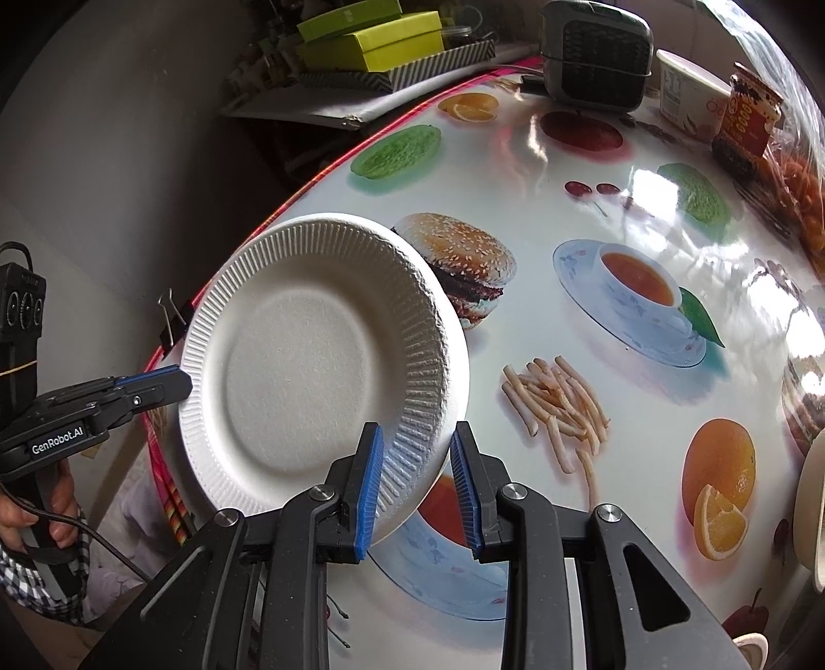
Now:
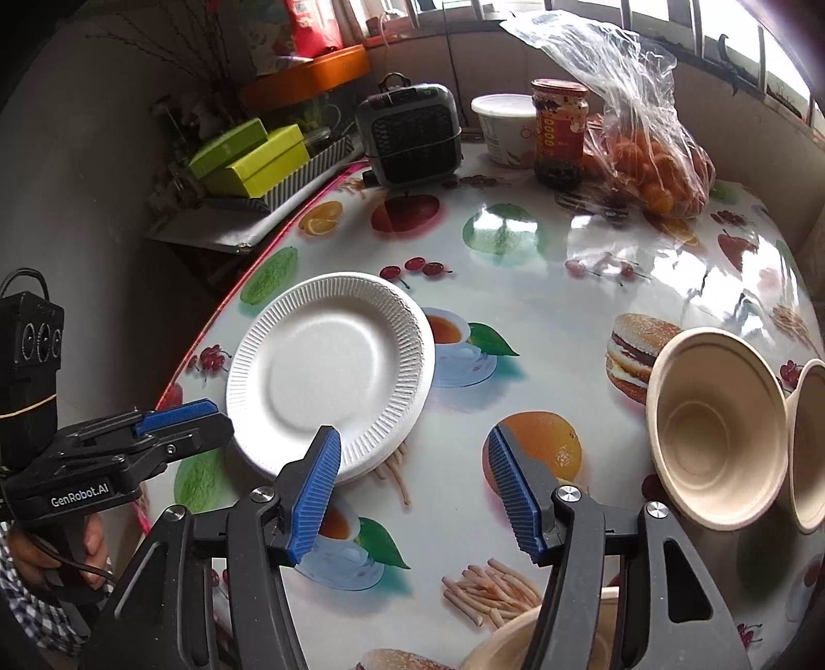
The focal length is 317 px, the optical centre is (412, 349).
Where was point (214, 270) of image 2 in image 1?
[293, 157]
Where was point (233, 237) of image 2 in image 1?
[339, 110]
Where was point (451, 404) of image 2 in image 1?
[663, 386]
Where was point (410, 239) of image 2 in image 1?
[596, 161]
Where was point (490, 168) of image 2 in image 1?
[664, 124]
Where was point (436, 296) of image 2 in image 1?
[641, 238]
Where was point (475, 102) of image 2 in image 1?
[661, 52]
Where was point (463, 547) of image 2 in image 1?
hidden
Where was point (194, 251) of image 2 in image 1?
[272, 135]
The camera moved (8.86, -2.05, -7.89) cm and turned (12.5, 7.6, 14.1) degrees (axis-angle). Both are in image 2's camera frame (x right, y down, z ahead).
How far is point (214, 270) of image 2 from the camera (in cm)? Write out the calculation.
Match in image 1: (293, 157)
Lens distortion: too large to triangulate
Depth by eye ≈ 87.4 cm
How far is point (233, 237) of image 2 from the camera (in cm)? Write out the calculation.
Match in image 1: (339, 110)
Lens distortion: too large to triangulate
Depth by eye ≈ 45.8 cm
